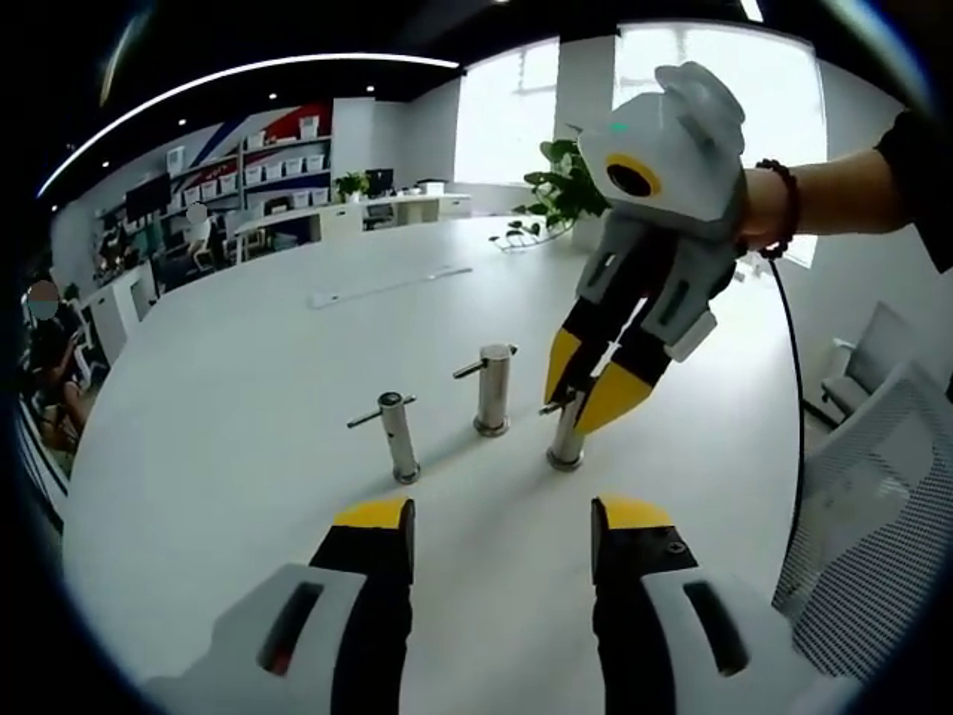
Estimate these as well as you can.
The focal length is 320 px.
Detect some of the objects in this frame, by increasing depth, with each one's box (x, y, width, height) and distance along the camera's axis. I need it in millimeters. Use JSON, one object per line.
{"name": "green potted plant", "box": [505, 139, 104, 111], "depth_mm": 706}
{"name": "white cabinet", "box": [320, 204, 43, 36], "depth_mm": 2312}
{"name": "green potted plant", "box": [334, 171, 35, 32], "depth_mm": 2589}
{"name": "black monitor", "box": [366, 168, 27, 30], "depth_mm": 3006}
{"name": "white storage bin", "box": [299, 116, 21, 24], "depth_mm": 3126}
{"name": "white storage bin", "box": [307, 153, 18, 20], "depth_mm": 3496}

